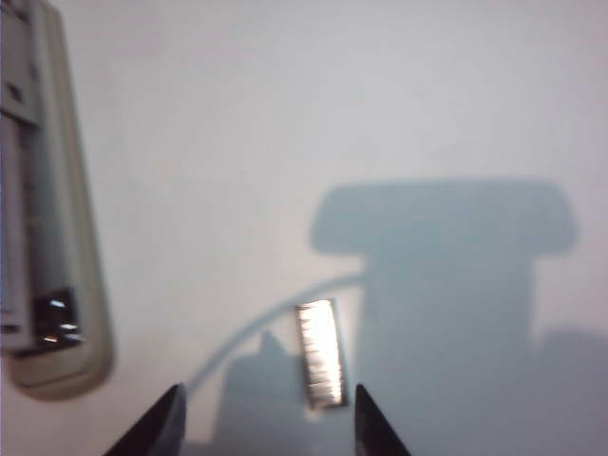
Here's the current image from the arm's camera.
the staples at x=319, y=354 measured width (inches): 0.6
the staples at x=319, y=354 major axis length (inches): 1.4
